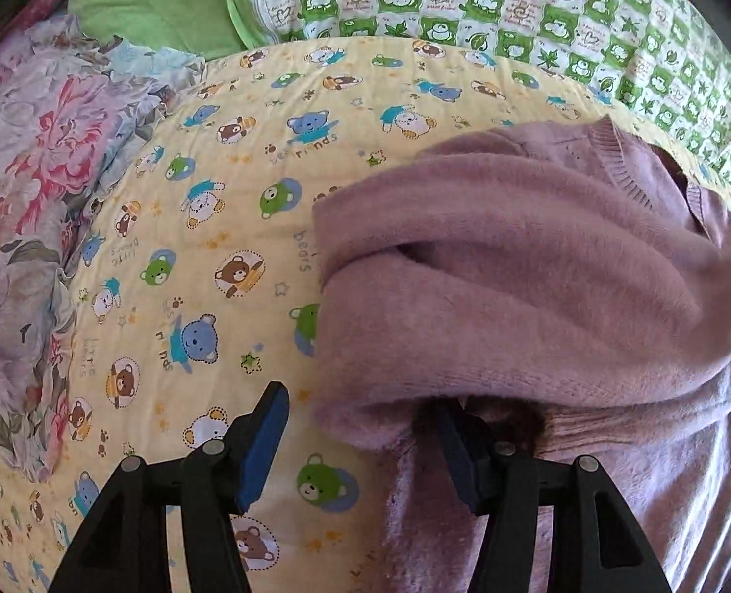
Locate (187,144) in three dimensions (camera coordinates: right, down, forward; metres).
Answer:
(-0.137, -0.120, 0.185)

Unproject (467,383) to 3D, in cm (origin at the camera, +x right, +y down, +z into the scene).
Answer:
(2.9, 2.4, 7.8)

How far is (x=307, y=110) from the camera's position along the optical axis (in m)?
0.18

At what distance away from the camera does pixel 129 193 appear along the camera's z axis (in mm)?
177

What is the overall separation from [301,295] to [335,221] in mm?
43

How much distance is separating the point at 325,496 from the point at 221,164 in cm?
20.3

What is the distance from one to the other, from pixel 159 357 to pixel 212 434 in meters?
0.06

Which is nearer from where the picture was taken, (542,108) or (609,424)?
(609,424)

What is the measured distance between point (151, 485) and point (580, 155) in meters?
0.26

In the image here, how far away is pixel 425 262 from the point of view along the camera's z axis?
4.18 inches

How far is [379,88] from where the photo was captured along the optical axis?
0.621ft

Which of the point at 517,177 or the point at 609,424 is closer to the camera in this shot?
the point at 609,424

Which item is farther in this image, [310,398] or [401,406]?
[310,398]

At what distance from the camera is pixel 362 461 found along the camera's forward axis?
0.381ft

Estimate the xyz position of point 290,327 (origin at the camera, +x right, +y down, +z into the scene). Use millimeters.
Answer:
(-36, 15, 142)

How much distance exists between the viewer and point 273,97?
19.4 centimetres

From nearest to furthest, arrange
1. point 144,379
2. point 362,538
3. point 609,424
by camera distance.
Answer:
point 609,424 < point 362,538 < point 144,379

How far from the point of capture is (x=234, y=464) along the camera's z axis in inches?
2.62

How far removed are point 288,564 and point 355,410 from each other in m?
0.09

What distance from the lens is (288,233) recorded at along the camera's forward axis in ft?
0.52

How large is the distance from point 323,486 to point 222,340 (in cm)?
8.6

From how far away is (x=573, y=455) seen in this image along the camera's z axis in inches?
3.05

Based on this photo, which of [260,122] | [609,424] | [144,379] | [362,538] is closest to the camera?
[609,424]
